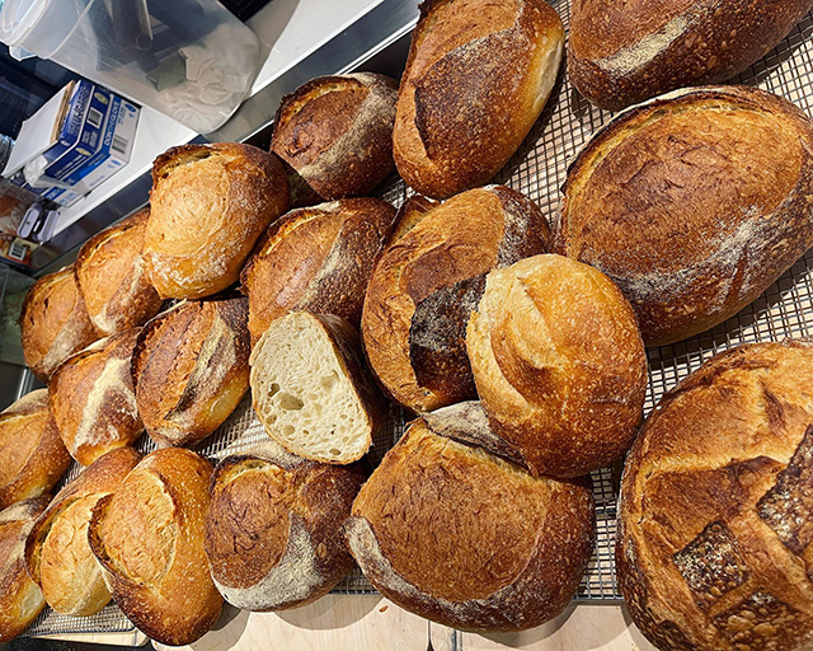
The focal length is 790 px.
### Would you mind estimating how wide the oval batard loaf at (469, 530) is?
approx. 16.5 cm

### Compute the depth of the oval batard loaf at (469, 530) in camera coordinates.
approx. 74.1 cm

